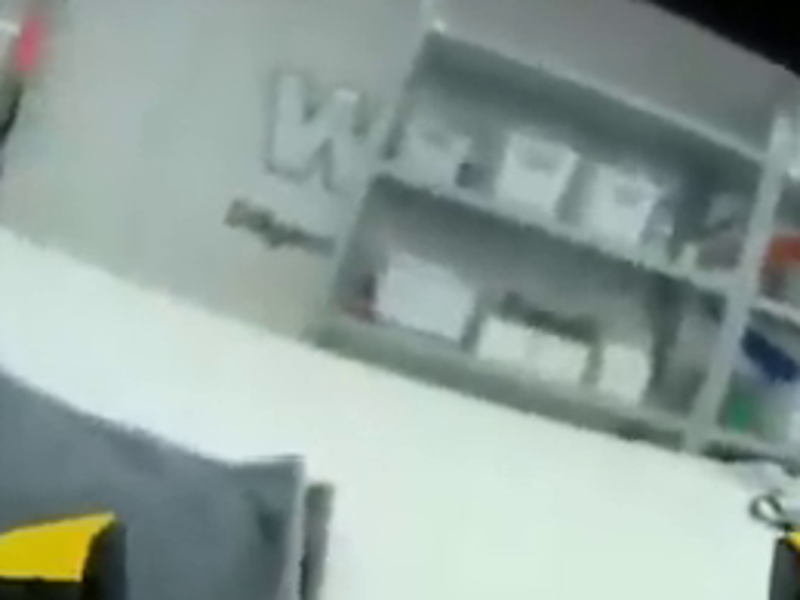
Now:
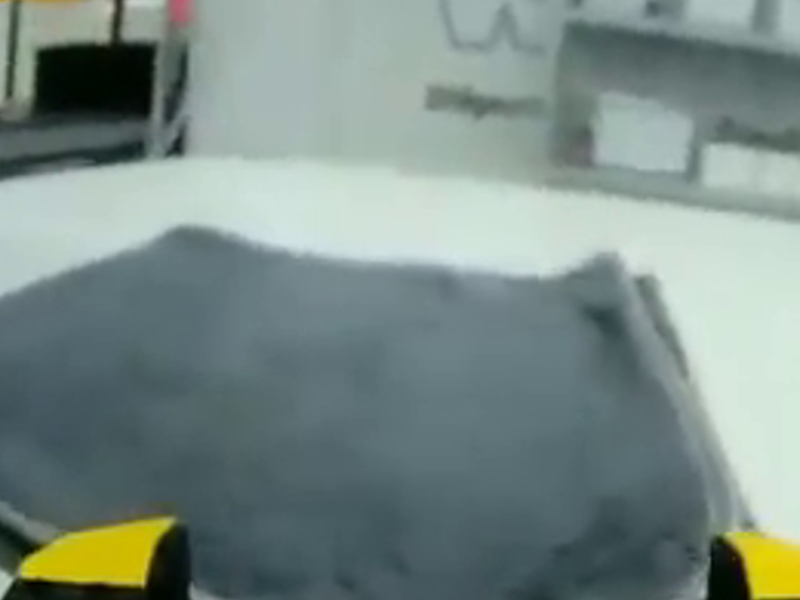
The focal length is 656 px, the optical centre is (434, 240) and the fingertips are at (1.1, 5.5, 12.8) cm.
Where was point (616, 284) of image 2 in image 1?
[292, 490]
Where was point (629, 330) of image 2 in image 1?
[283, 540]
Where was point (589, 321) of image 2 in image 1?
[255, 522]
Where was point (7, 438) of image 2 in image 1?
out of view
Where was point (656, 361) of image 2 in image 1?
[290, 578]
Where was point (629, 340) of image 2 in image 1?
[280, 549]
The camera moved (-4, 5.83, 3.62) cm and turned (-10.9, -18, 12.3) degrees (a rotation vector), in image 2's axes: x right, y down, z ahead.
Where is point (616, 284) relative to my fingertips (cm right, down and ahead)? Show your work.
In image 1: (292, 490)
Lens distortion: too large to triangulate
Depth ~ 37.2 cm
Right of the camera ~ 10.7 cm
Down from the camera ~ 2.6 cm
Offset = (right, down, depth) - fingertips = (10.7, 2.6, 37.2) - (1.1, 5.5, 12.8) = (9.6, -2.9, 24.4) cm
Between the fingers? no
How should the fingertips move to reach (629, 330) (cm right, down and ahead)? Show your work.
In image 1: (283, 540)
Lens distortion: too large to triangulate
Depth ~ 31.8 cm
Right of the camera ~ 9.8 cm
Down from the camera ~ 4.6 cm
Offset = (right, down, depth) - fingertips = (9.8, 4.6, 31.8) - (1.1, 5.5, 12.8) = (8.7, -0.9, 19.0) cm
Between the fingers? no
